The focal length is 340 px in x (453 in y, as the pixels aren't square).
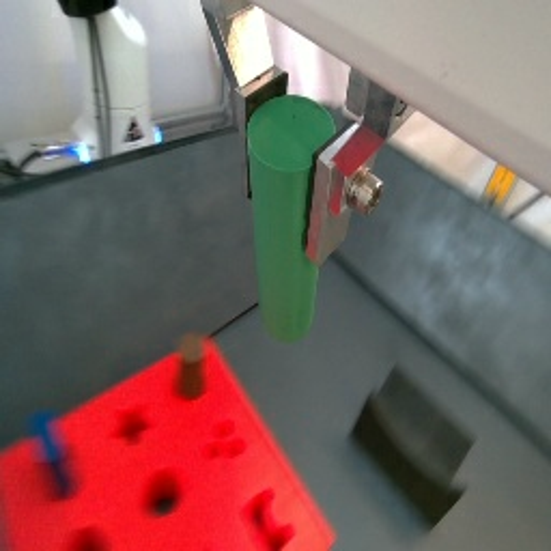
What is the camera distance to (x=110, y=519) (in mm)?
296

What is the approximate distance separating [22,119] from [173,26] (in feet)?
1.39

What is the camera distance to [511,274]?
545 mm

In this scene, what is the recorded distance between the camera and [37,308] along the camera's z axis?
1.193ft

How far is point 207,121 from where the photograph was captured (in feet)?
3.38

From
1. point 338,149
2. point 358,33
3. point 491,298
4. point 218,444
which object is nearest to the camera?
point 358,33

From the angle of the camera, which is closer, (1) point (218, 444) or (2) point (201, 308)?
(1) point (218, 444)

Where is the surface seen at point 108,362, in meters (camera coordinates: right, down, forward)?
(-0.194, 0.077, 0.407)

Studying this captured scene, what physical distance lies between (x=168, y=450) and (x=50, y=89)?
2.403ft

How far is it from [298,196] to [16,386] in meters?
0.37

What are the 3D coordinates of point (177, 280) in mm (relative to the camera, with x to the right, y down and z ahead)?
(-127, 3, 467)

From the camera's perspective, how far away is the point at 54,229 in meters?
0.38

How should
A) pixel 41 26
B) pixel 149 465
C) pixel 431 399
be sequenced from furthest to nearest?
pixel 41 26, pixel 431 399, pixel 149 465

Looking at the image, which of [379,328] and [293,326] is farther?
[379,328]

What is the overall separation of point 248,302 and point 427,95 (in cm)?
48.2

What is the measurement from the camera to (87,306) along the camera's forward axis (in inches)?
15.53

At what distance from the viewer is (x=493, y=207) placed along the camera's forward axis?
583 millimetres

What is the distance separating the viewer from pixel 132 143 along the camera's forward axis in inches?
23.42

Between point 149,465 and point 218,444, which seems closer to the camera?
point 149,465

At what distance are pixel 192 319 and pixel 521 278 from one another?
1.712 ft

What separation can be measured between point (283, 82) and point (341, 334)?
45.4 centimetres

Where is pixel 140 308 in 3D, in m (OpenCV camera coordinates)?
(-0.165, 0.030, 0.434)

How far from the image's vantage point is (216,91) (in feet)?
3.57
